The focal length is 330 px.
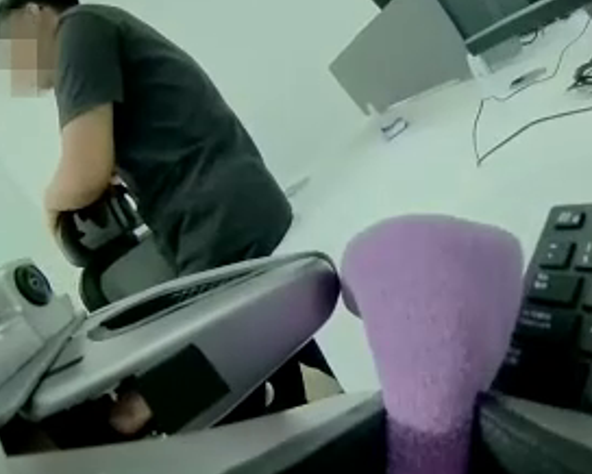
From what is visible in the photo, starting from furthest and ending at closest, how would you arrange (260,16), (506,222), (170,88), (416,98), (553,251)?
(260,16) → (416,98) → (170,88) → (506,222) → (553,251)

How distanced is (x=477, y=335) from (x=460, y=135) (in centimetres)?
39.5

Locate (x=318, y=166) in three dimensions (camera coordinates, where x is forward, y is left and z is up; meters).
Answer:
(1.099, -0.069, 0.233)

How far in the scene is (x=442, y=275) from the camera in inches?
3.79

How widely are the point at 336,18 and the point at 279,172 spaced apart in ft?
2.340

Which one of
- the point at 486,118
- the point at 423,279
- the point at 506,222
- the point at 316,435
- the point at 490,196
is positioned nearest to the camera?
the point at 316,435

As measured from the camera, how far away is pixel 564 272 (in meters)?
0.109

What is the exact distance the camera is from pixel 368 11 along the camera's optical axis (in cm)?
122.6

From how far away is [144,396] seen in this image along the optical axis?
0.084 metres

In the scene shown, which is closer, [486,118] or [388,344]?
[388,344]

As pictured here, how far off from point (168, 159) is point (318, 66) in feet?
3.197

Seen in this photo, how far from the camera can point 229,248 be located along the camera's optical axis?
0.644 meters

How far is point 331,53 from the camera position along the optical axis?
131.7cm

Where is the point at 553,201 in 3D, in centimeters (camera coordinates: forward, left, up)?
(17.7, -17.4, 2.6)

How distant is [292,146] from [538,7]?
4.373ft

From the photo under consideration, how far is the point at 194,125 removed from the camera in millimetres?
645

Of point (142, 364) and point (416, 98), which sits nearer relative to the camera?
point (142, 364)

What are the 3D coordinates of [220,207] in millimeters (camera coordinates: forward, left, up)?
(648, 141, 54)

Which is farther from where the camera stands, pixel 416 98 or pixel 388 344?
pixel 416 98

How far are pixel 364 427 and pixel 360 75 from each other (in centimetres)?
108.7

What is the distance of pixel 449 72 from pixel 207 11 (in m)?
1.208

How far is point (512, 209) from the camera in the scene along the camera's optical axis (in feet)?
0.682

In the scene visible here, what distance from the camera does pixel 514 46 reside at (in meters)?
0.450
